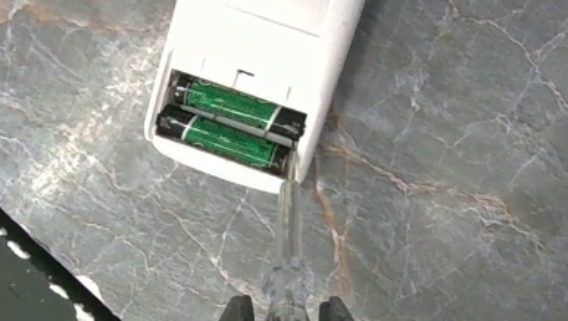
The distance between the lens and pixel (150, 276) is 22.5 cm.
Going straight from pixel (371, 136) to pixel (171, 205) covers 7.3 cm.
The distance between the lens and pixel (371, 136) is 21.1 cm.
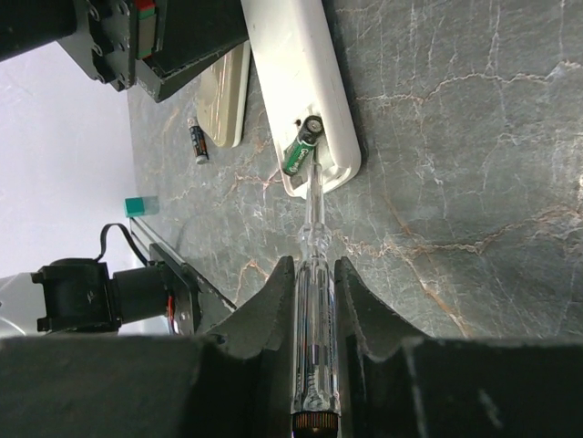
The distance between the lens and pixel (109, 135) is 70.3 cm.
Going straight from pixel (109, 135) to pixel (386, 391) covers 75.2 cm.
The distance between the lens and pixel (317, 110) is 16.8 cm.
